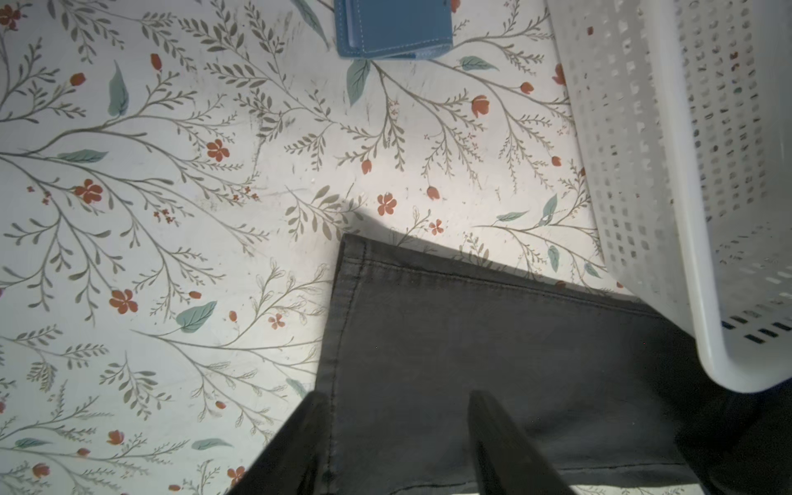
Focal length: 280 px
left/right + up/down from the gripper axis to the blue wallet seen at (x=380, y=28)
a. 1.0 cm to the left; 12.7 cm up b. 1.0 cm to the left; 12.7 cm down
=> a.
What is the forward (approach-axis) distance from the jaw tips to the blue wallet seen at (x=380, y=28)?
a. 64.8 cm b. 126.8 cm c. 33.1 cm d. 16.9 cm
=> d.
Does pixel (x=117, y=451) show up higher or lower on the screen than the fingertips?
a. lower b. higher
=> a.
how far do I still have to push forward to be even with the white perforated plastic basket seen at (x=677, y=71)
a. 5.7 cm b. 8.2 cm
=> b.
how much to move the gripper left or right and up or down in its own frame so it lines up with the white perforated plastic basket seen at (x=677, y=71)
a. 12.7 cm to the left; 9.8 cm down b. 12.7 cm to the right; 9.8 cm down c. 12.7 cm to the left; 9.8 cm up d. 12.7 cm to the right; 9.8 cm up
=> d.
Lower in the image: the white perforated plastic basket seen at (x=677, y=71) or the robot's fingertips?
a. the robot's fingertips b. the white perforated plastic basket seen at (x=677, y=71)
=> a.
